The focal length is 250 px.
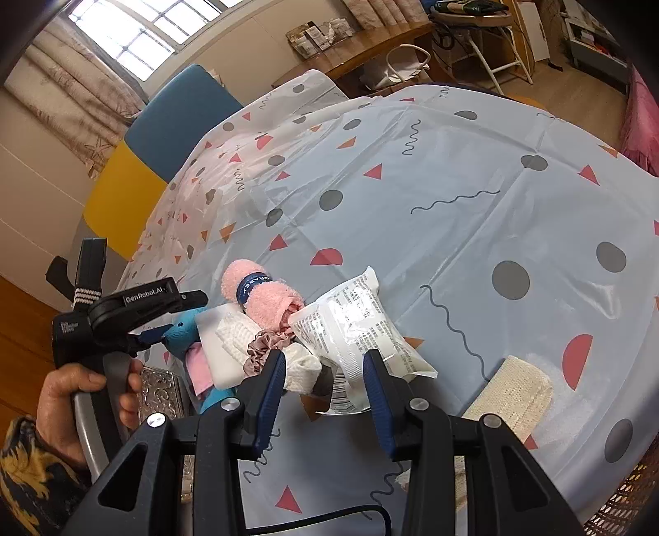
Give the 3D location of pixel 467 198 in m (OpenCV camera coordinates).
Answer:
(0.128, -0.079, 0.188)

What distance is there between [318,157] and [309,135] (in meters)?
0.101

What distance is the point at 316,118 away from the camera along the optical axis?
423mm

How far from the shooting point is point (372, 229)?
235mm

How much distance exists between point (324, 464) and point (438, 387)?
0.344 ft

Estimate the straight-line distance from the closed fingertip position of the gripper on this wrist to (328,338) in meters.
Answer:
0.045

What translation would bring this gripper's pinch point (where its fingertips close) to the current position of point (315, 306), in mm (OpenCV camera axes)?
(-8, -22, 68)

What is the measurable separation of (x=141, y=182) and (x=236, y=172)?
60.7 cm

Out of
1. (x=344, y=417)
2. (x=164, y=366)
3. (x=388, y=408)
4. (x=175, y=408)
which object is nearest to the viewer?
(x=388, y=408)

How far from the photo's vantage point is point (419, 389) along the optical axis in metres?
0.154

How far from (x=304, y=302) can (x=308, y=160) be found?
0.776 ft

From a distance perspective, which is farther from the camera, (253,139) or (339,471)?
(253,139)

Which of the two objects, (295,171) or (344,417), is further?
(295,171)

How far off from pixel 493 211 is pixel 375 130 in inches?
8.45

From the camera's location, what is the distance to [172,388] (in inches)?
10.39

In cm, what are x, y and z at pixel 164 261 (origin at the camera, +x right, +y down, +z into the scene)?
(-43.1, -7.2, 58.8)

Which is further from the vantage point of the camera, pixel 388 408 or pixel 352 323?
pixel 352 323

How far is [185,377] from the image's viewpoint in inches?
11.37

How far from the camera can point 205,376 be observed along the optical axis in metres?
0.245

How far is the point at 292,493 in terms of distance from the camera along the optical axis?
6.34 inches

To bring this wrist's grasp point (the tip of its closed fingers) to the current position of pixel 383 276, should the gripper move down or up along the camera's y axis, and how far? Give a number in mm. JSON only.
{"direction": "up", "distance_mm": 47}

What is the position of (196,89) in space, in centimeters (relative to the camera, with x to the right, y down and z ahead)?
(-43.1, -67.2, 57.5)

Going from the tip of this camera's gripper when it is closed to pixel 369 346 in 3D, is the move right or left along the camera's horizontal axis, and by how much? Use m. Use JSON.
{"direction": "right", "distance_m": 0.028}

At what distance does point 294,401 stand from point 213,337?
0.106 metres

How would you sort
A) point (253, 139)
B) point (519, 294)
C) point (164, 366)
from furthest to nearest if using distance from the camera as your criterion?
point (253, 139) > point (164, 366) > point (519, 294)

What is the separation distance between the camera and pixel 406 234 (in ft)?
0.692

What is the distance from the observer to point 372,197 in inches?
9.87
